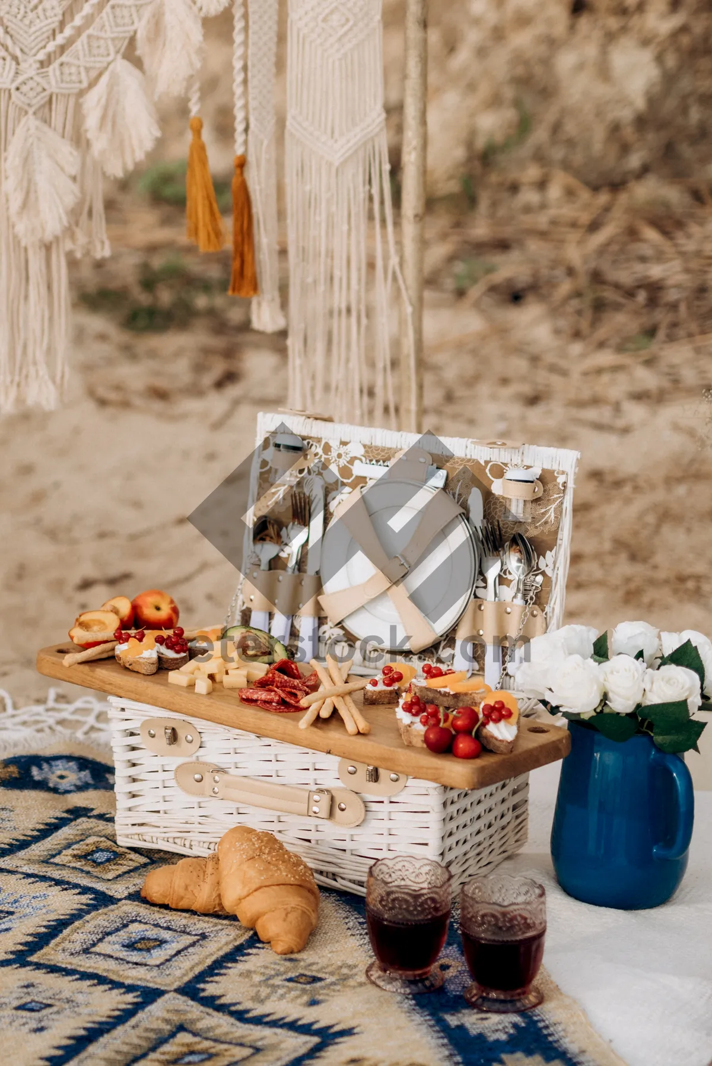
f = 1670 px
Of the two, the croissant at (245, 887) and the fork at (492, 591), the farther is the fork.
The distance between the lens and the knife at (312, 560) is 1.73 m.
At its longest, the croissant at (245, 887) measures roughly 0.15 m.
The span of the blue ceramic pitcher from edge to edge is 0.15 m.
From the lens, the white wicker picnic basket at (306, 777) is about 1.52 m away.
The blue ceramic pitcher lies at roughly 1.46 m from the camera.
